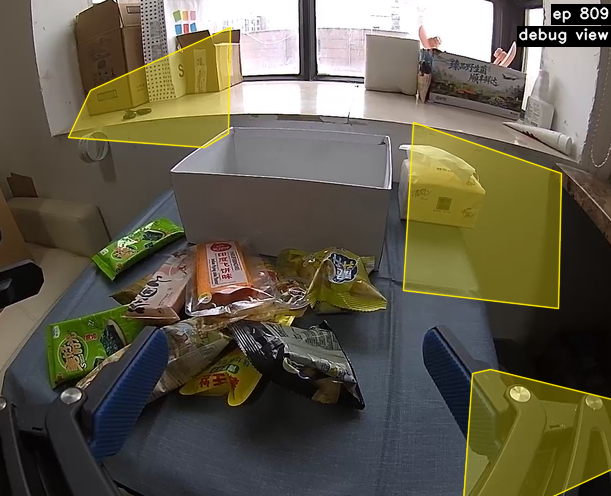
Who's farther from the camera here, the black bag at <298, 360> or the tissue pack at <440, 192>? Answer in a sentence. I think the tissue pack.
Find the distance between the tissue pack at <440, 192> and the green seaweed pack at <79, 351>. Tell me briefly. Roughly 53.7 centimetres.
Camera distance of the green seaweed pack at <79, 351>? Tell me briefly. Approximately 25.7 centimetres.
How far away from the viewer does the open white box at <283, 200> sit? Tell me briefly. Looks like 36.2 centimetres.
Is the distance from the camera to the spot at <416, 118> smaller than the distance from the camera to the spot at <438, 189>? No.
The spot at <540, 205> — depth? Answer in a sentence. The depth is 54.9 centimetres.
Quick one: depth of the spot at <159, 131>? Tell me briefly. 63.1 centimetres from the camera.
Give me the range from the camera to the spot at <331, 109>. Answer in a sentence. The spot at <331, 109> sits about 60.0 centimetres away.
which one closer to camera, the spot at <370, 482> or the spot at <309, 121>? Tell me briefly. The spot at <370, 482>, it seems.
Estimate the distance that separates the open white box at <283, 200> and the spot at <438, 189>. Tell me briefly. Roughly 25.2 centimetres.
